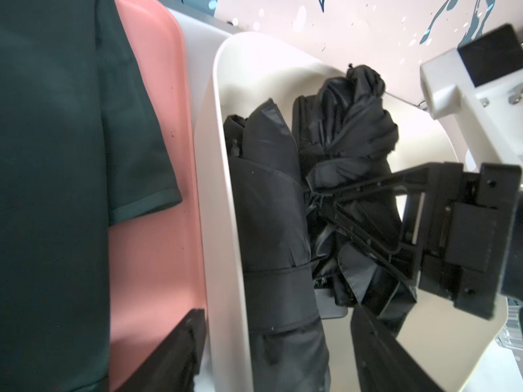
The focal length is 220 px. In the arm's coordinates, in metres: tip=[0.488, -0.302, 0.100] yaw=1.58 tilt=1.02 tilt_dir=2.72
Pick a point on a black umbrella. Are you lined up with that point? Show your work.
Black umbrella: pixel (288, 345)
Where the gripper would land if it went straight down: (257, 313)
Error right in the image ≈ 0.018 m
Error up in the image ≈ -0.014 m
Image right, in the arm's axes = (cos(yaw), sin(yaw)) = (cos(1.58), sin(1.58)) = (-0.009, 1.000)
Image up, in the arm's axes = (-sin(yaw), cos(yaw)) = (-1.000, -0.009)
Move = error right × image right + error up × image up = 0.018 × (-0.009, 1.000) + (-0.014) × (-1.000, -0.009) = (0.014, 0.018) m
Goal = tip + move = (0.488, -0.302) + (0.014, 0.018) = (0.502, -0.284) m
Distance to move = √(0.014² + 0.018²) = 0.023 m
Lined up (within 0.02 m)? 0.023 ≥ 0.02, so no
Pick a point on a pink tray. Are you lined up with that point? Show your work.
Pink tray: pixel (155, 244)
Where the gripper would land if it went straight down: (257, 313)
Error right in the image ≈ -0.046 m
Error up in the image ≈ 0.036 m
Image right, in the arm's axes = (cos(yaw), sin(yaw)) = (cos(1.58), sin(1.58)) = (-0.009, 1.000)
Image up, in the arm's axes = (-sin(yaw), cos(yaw)) = (-1.000, -0.009)
Move = error right × image right + error up × image up = -0.046 × (-0.009, 1.000) + 0.036 × (-1.000, -0.009) = (-0.036, -0.046) m
Goal = tip + move = (0.488, -0.302) + (-0.036, -0.046) = (0.452, -0.348) m
Distance to move = √((-0.036)² + (-0.046)²) = 0.058 m
Lined up (within 0.02 m)? 0.058 ≥ 0.02, so no
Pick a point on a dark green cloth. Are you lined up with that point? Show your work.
Dark green cloth: pixel (70, 168)
Where the gripper would land if it went straight down: (257, 313)
Error right in the image ≈ -0.096 m
Error up in the image ≈ 0.069 m
Image right, in the arm's axes = (cos(yaw), sin(yaw)) = (cos(1.58), sin(1.58)) = (-0.009, 1.000)
Image up, in the arm's axes = (-sin(yaw), cos(yaw)) = (-1.000, -0.009)
Move = error right × image right + error up × image up = -0.096 × (-0.009, 1.000) + 0.069 × (-1.000, -0.009) = (-0.068, -0.097) m
Goal = tip + move = (0.488, -0.302) + (-0.068, -0.097) = (0.420, -0.399) m
Distance to move = √((-0.068)² + (-0.097)²) = 0.118 m
Lined up (within 0.02 m)? 0.118 ≥ 0.02, so no
